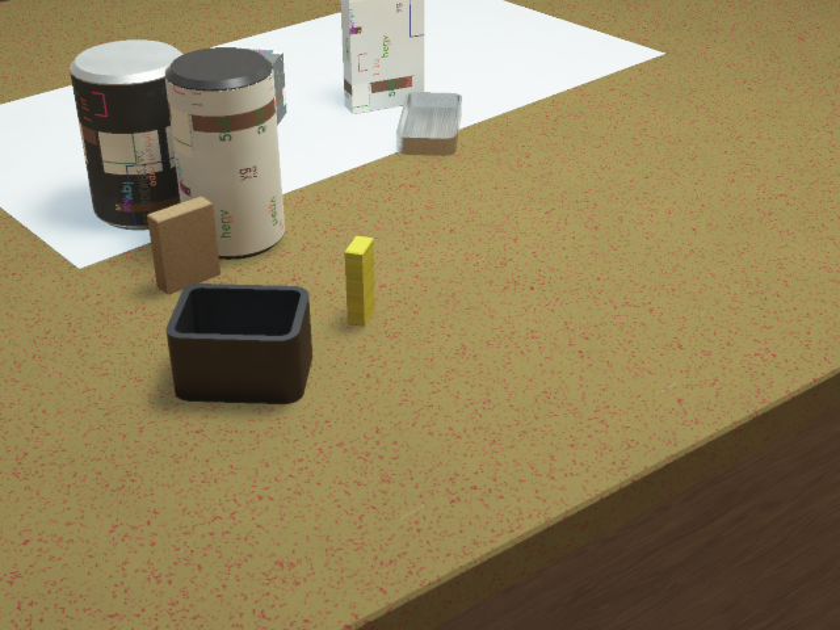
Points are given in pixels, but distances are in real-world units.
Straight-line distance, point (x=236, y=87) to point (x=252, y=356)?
179mm.
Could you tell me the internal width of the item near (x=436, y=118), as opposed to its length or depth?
42mm.
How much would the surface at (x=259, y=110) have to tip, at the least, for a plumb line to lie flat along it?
0°.
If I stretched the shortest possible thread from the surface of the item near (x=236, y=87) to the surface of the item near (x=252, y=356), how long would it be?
94mm.
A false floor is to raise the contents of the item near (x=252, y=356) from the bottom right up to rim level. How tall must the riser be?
37mm.
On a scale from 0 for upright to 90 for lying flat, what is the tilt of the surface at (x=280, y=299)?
0°.
